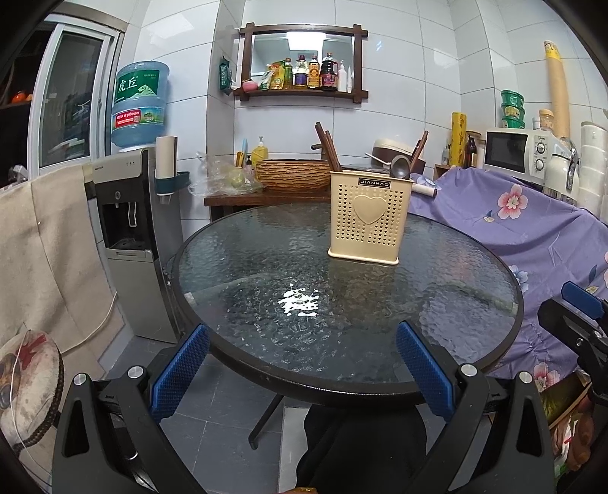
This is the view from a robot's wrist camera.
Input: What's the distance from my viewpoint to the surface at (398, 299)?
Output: It's about 0.314 m away.
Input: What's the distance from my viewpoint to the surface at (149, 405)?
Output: It's about 0.052 m away.
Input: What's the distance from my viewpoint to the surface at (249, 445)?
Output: It's about 0.616 m away.
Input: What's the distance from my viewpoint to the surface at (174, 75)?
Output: It's about 0.731 m away.
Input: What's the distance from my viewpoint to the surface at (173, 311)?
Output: It's about 0.971 m away.
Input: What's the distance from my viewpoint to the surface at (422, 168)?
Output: It's about 1.106 m away.
